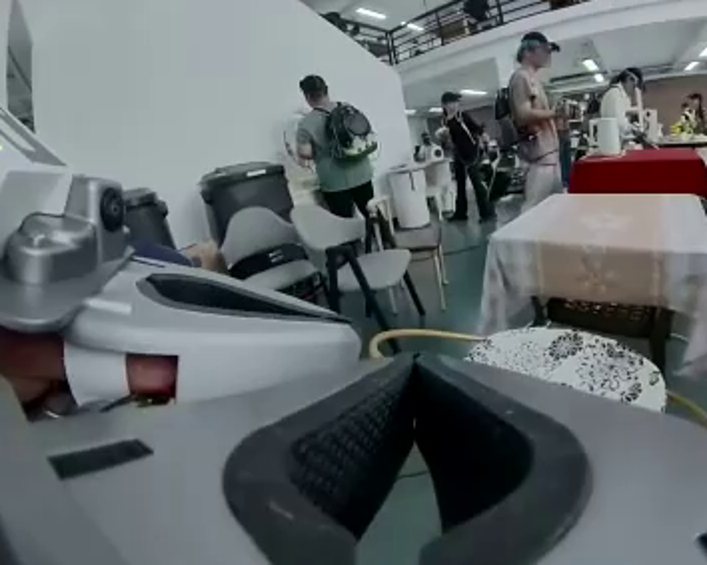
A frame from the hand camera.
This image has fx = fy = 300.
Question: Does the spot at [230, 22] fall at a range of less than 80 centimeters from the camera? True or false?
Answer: false

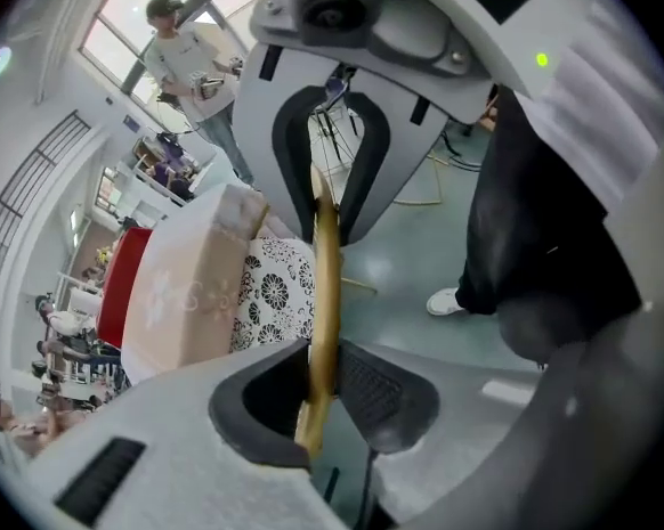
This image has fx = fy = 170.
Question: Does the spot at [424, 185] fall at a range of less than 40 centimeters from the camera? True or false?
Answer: false

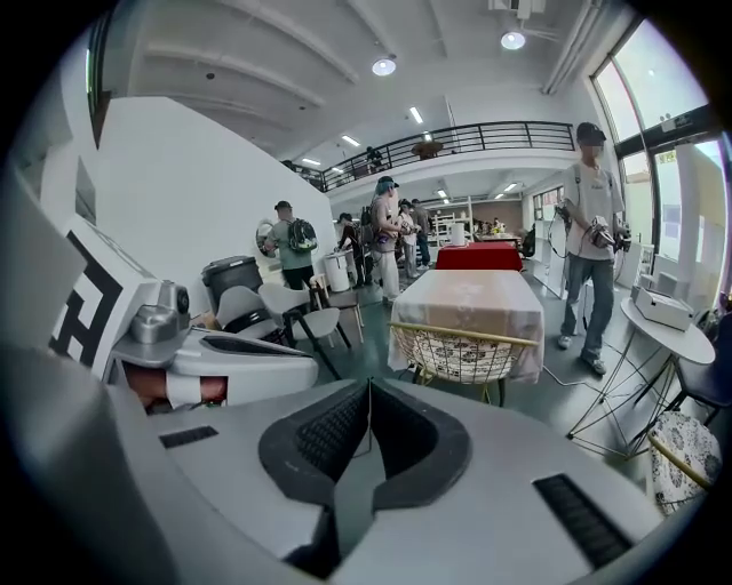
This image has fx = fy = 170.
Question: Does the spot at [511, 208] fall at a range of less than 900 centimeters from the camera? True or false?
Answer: true

